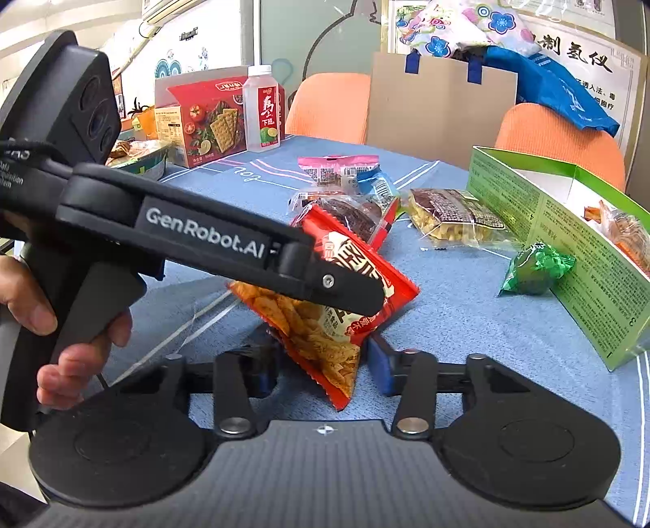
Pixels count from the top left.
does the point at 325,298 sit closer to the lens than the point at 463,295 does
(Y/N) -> Y.
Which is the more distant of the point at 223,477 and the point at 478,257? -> The point at 478,257.
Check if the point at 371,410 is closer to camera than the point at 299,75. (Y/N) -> Y.
